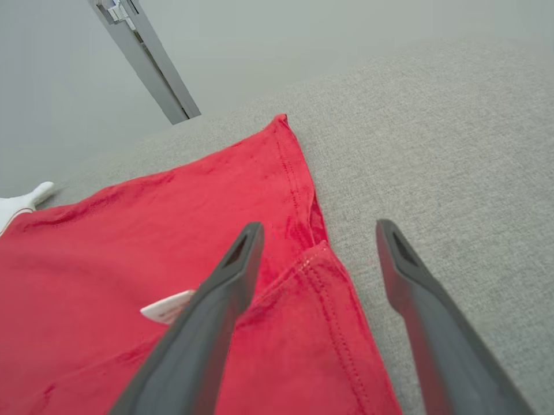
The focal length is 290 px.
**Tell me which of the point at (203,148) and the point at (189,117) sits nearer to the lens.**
point at (203,148)

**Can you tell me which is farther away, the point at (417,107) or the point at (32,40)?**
point at (32,40)

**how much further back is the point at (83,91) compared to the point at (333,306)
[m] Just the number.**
0.492

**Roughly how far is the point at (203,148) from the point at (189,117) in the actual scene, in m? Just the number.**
0.446

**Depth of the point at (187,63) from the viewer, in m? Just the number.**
0.617

